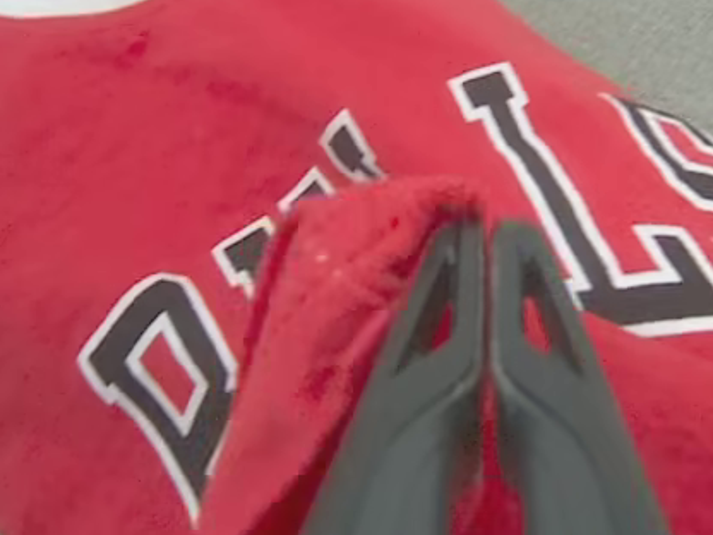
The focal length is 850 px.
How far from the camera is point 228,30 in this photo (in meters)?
0.182

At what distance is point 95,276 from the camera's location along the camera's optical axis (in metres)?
0.174

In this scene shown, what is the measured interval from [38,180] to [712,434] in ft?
0.472

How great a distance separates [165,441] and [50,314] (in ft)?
0.109

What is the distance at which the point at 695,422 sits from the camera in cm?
11.4

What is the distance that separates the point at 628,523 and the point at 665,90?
180 mm

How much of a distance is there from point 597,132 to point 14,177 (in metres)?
0.122

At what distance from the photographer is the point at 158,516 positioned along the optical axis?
164 millimetres

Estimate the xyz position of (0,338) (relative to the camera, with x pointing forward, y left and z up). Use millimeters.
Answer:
(175, 66, -13)

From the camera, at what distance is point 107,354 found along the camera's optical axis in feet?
0.552

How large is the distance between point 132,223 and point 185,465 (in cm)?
5.0

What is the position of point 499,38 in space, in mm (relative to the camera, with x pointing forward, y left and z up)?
(168, -29, 47)

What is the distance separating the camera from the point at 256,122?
0.179 meters

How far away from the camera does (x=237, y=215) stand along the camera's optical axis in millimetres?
180

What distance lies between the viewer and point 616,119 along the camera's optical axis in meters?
0.156

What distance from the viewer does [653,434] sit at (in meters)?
0.114

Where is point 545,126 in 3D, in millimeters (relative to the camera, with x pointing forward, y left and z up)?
(153, -35, 26)
